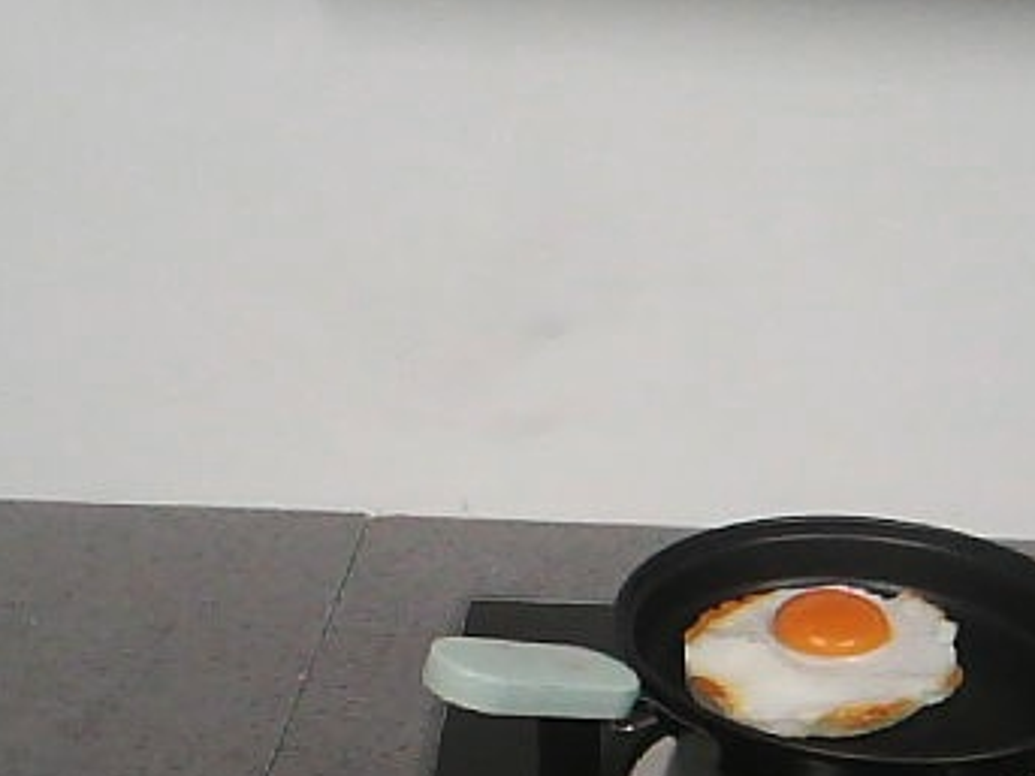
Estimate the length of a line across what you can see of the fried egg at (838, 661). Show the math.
Physical span ≈ 9.1 cm
Opposite edges: (686, 661), (958, 661)
Span in the image = 958 - 686 = 272 px
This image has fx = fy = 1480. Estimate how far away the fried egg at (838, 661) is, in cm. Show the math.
Distance from the camera = focal length * physical span / span in the image = 1480 * 9.1 / 272 = 49.5 cm
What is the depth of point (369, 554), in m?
0.73
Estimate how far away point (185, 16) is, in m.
0.66
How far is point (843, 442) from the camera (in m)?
0.77
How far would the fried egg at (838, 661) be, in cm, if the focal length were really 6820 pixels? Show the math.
Distance from the camera = focal length * physical span / span in the image = 6820 * 9.1 / 272 = 228.2 cm
